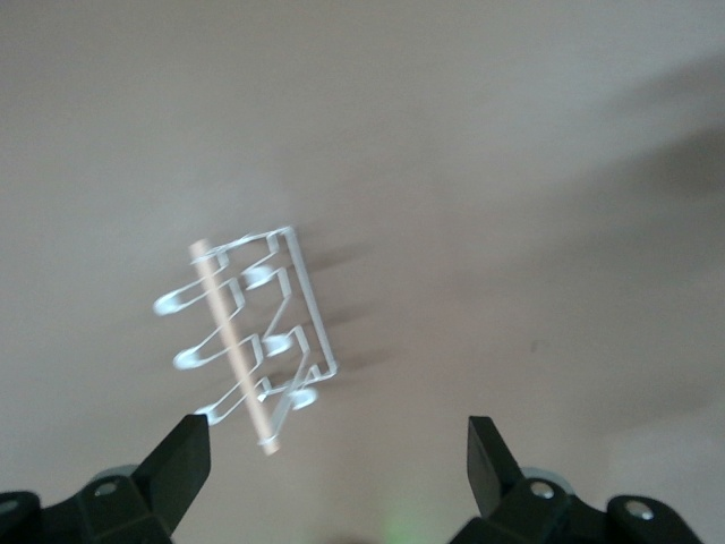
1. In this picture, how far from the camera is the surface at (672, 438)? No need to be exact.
Maybe 675mm.
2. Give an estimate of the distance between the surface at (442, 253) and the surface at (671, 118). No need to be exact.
About 360mm, straight-line.
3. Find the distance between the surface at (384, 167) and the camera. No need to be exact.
Approximately 613mm.
